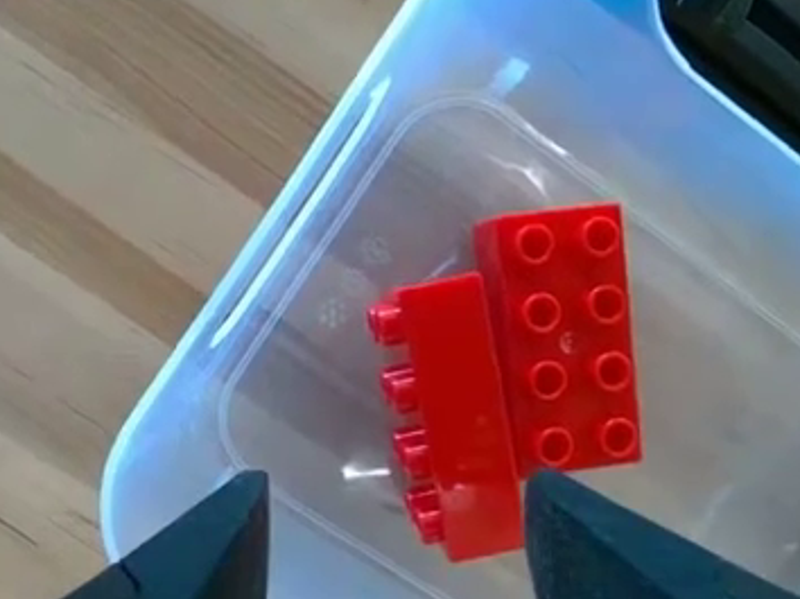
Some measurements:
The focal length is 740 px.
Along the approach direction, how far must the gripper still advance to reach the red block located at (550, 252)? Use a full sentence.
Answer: Projected onto the approach axis, the distance from the fingertips to the red block located at (550, 252) comes to 7.4 centimetres.
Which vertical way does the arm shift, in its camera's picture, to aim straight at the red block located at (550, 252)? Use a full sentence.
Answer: In the wrist camera frame, the gripper points at the red block located at (550, 252) by going up.
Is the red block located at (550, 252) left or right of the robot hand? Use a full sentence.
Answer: Compared with the jaws, the red block located at (550, 252) is off to the right.
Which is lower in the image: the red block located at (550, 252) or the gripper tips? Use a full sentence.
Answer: In the image, the gripper tips appear lower than the red block located at (550, 252).
